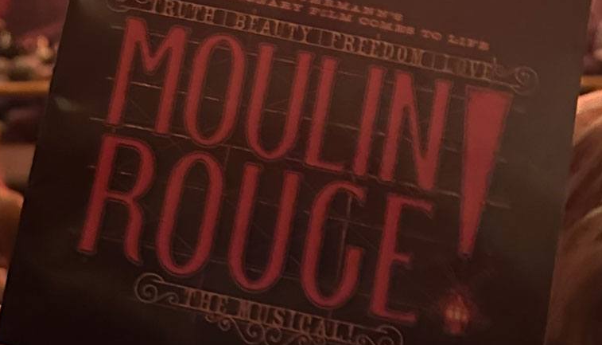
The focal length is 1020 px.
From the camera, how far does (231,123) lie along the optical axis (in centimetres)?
34

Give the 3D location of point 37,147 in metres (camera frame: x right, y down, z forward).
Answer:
(-0.09, -0.01, 0.33)

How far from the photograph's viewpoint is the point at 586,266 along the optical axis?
392 millimetres

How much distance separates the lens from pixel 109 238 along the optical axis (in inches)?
13.3

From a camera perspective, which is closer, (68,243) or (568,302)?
(68,243)

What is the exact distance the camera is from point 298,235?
341 millimetres

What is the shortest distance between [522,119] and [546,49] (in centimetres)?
2

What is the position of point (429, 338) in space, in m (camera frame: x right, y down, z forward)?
(0.04, 0.05, 0.34)

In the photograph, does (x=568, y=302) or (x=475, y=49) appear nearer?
(x=475, y=49)

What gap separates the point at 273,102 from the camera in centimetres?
34

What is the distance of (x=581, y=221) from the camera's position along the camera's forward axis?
40cm

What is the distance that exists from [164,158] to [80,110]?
0.03m

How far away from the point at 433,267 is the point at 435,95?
6 cm

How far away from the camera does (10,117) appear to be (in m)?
1.94

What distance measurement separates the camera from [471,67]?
0.34 meters

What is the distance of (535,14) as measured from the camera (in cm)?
34

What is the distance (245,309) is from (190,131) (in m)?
0.06

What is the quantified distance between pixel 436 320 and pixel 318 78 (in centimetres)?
9

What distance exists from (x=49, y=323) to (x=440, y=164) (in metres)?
0.14

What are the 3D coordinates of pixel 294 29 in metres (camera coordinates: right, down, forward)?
(0.00, -0.05, 0.34)
